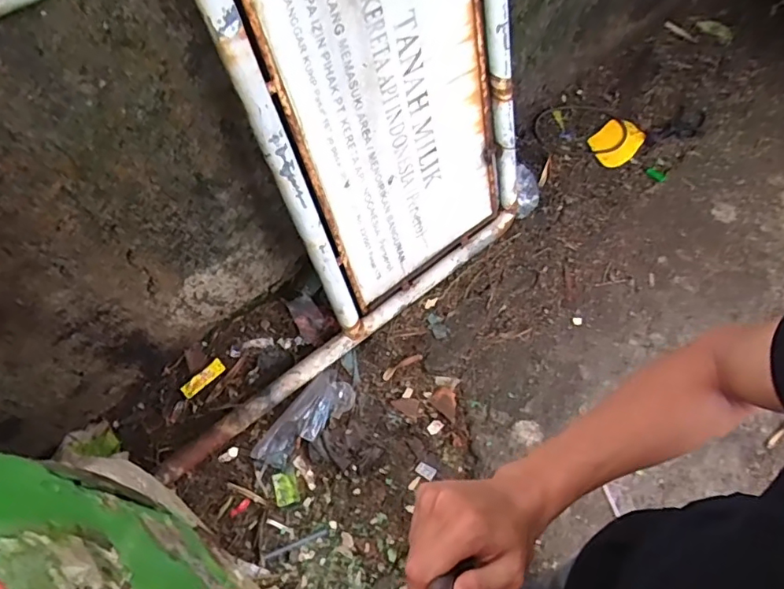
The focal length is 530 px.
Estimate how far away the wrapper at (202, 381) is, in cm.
149.4
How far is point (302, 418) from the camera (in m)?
1.44
